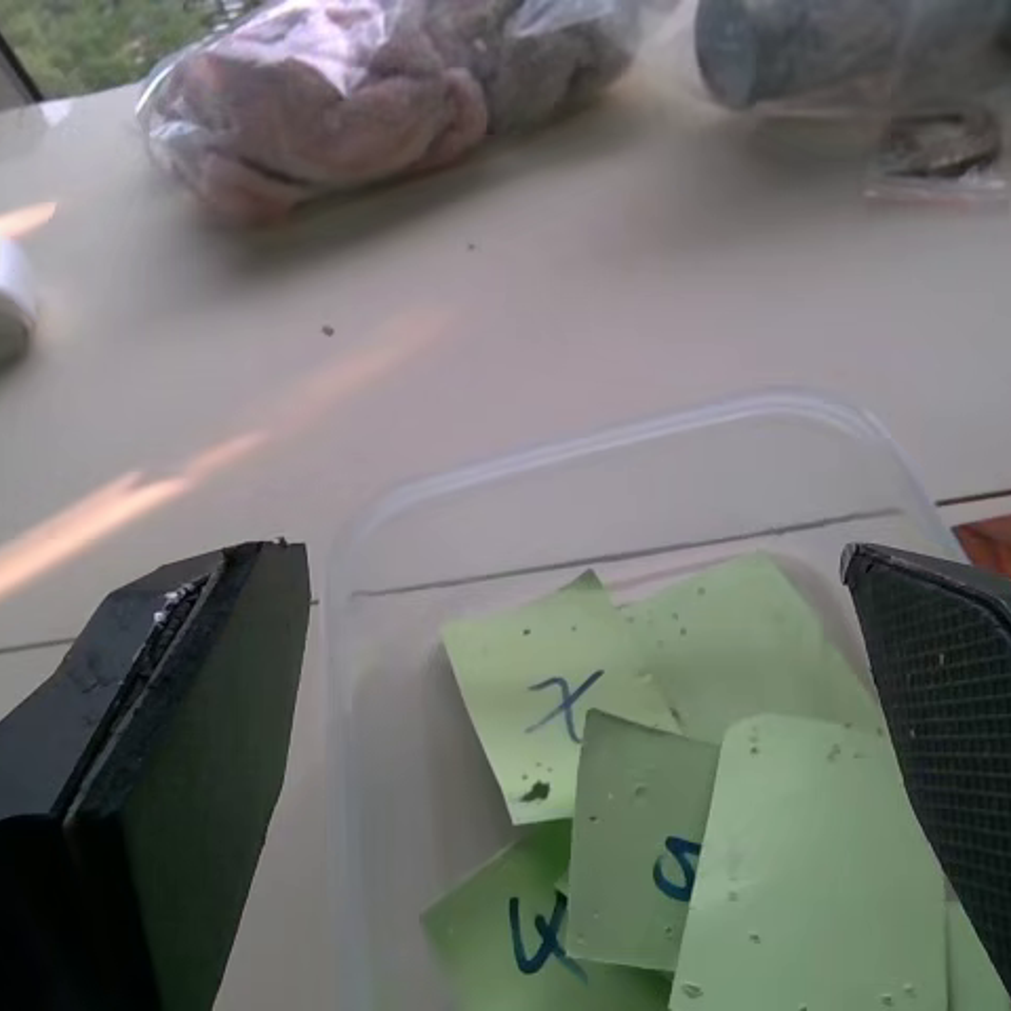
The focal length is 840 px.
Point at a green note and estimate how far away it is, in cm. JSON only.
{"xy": [536, 664], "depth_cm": 22.4}
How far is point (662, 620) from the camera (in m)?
0.227
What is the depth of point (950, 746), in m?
0.078
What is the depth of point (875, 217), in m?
0.309
